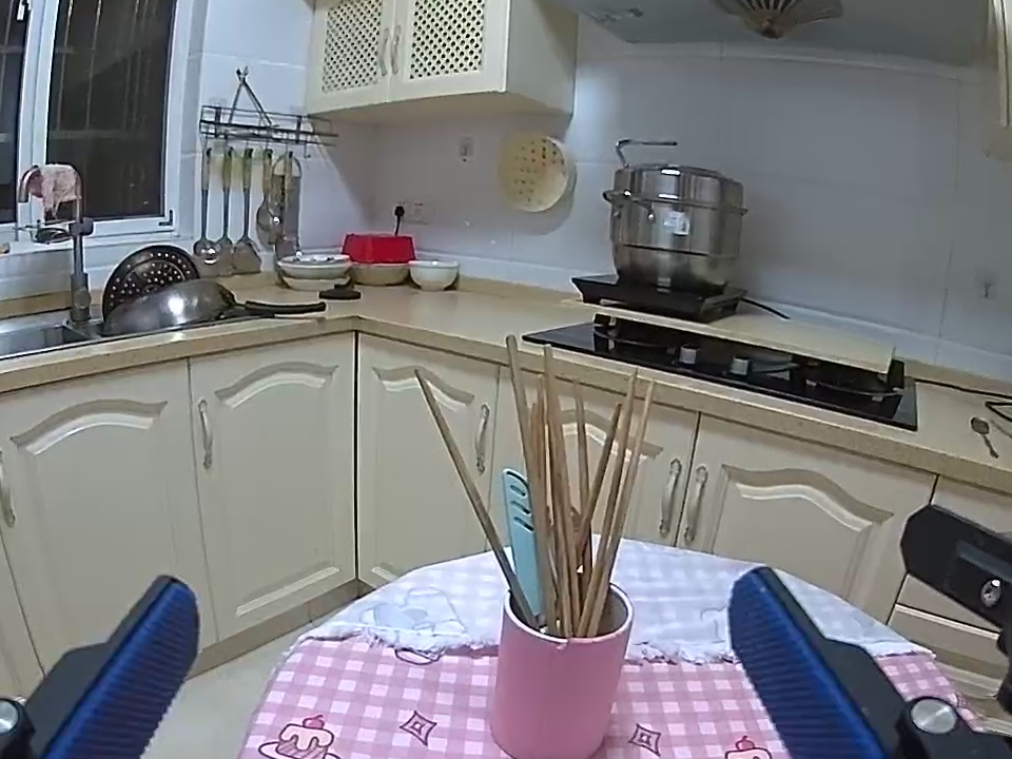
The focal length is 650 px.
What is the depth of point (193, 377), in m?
1.191
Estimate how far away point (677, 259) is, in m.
1.222
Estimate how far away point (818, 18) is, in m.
1.083
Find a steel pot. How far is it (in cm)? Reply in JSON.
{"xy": [675, 220], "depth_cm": 118.7}
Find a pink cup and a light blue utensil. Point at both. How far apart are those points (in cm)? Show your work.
Pink cup: at (551, 696), depth ≈ 36.1 cm
Light blue utensil: at (517, 501), depth ≈ 41.8 cm
Offset across the image ≈ 11.5 cm
Depth offset = 41.8 − 36.1 = 5.7 cm
Distance = √(offset across the image² + depth offset²) = √(11.5² + 5.7²) = 12.8 cm
